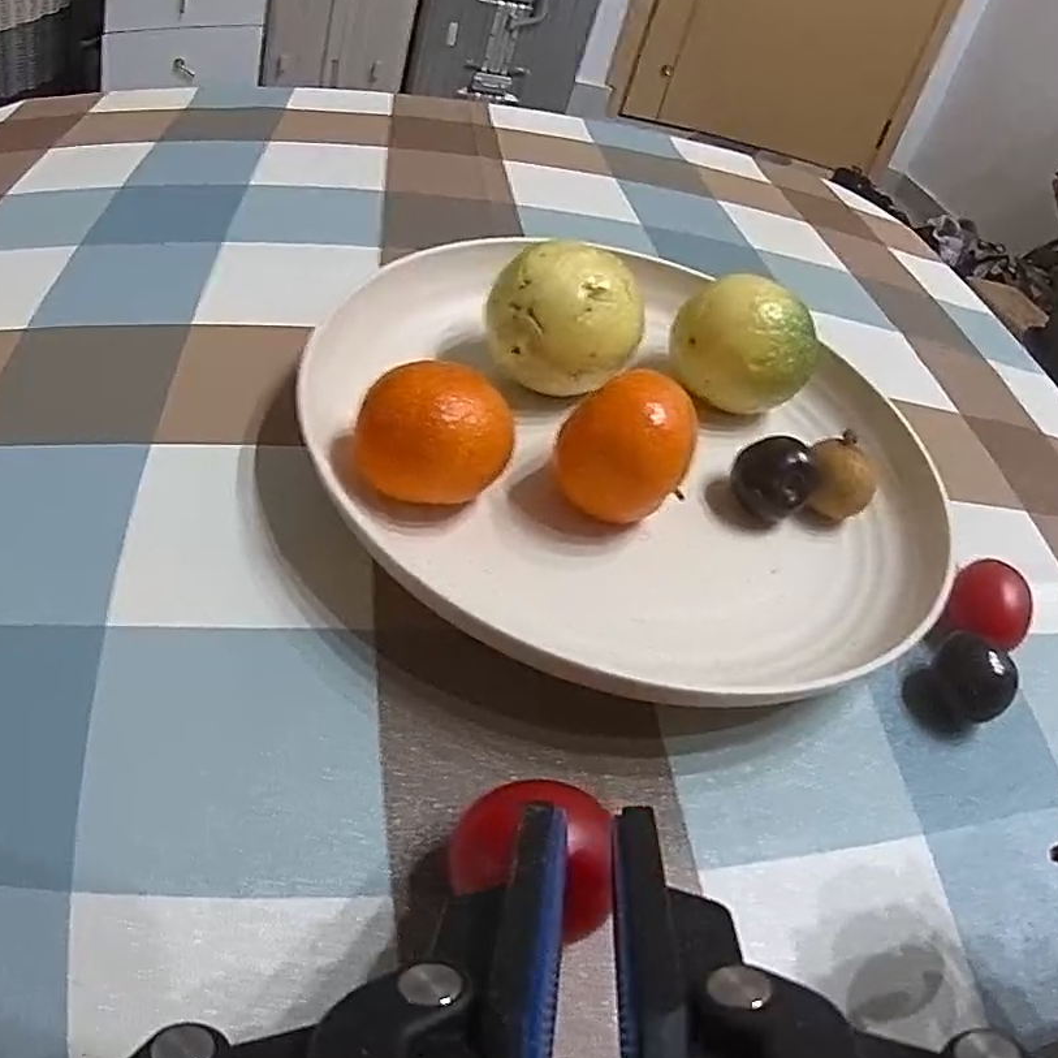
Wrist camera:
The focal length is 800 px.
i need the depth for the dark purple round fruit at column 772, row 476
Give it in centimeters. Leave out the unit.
23

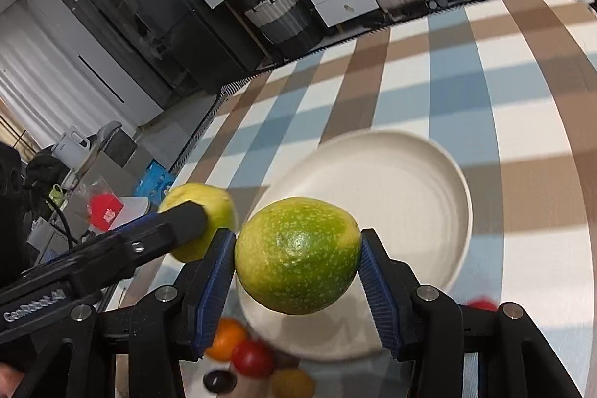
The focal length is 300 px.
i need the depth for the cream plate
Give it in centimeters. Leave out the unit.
24

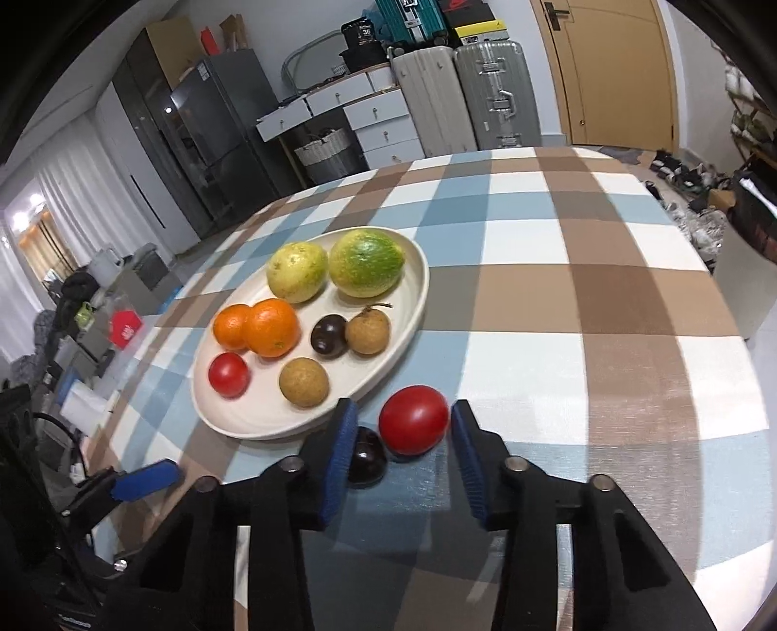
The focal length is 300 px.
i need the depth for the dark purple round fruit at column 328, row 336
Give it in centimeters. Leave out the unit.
17

